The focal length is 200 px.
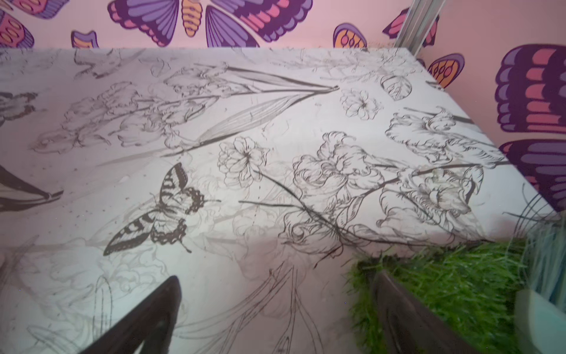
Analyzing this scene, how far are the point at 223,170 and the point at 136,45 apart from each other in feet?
1.15

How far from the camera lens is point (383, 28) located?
1.250 feet

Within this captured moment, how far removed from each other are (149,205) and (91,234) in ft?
0.15

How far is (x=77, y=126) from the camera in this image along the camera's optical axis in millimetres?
232

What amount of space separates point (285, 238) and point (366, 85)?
0.833 feet

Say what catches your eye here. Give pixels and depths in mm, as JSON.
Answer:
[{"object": "green grass mat", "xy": [444, 275], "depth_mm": 132}]

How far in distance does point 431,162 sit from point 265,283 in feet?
0.69

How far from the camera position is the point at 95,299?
0.452 feet

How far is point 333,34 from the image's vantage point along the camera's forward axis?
15.09 inches

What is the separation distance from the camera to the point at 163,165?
20.4cm

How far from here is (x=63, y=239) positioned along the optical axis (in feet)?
0.52

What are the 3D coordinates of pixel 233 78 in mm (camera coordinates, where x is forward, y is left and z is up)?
(300, 66, 133)

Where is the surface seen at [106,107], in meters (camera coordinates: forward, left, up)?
(0.252, 0.218, 0.078)

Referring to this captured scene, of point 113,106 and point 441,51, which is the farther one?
point 441,51

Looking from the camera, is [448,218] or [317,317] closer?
[317,317]

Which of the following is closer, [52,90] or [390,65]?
[52,90]

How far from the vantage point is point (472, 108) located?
11.05 inches

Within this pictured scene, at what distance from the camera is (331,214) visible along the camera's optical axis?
0.18 meters
